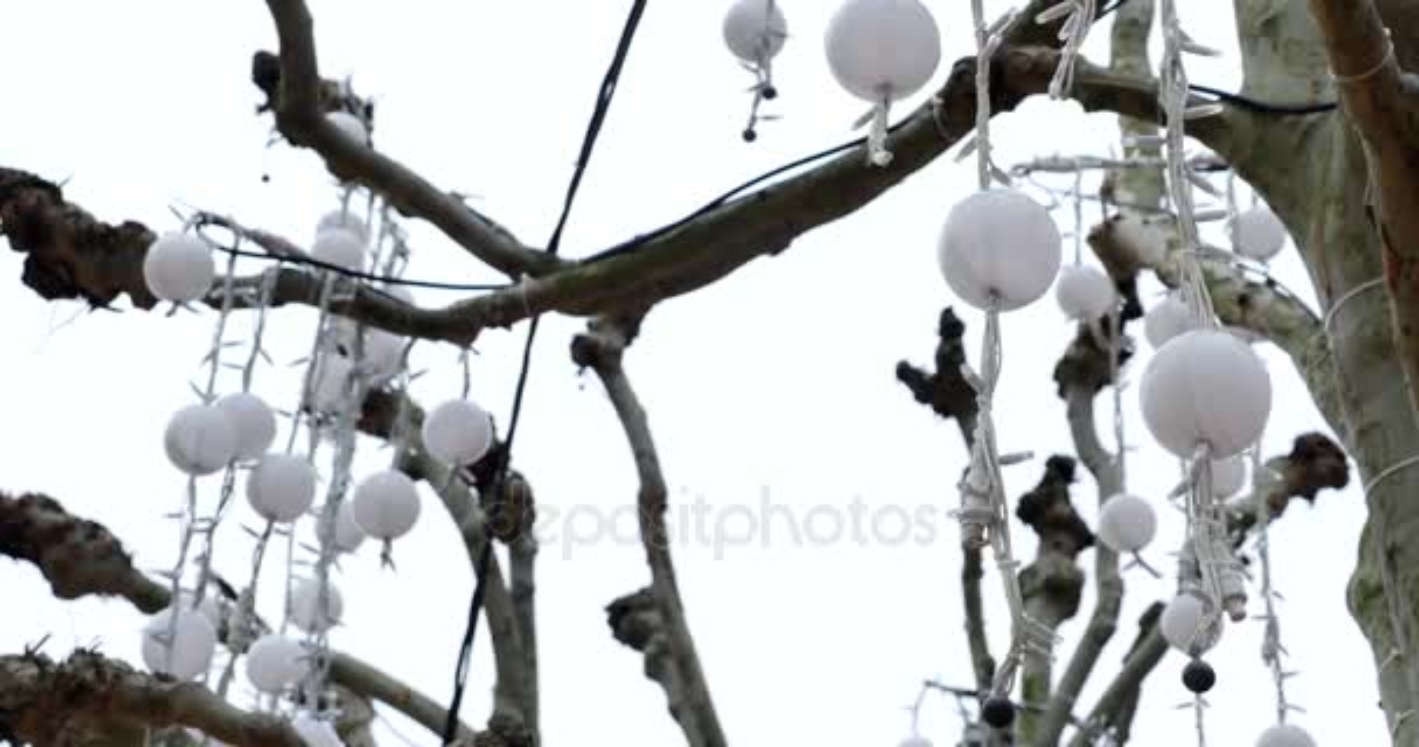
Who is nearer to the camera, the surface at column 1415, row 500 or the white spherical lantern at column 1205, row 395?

The white spherical lantern at column 1205, row 395, I think.

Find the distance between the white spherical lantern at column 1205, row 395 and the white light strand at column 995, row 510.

1.2 feet

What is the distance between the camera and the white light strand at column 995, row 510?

16.3 feet from the camera.

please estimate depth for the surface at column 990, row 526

It's roughly 16.3 feet from the lens.

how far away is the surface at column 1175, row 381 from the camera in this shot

16.2 feet, roughly.

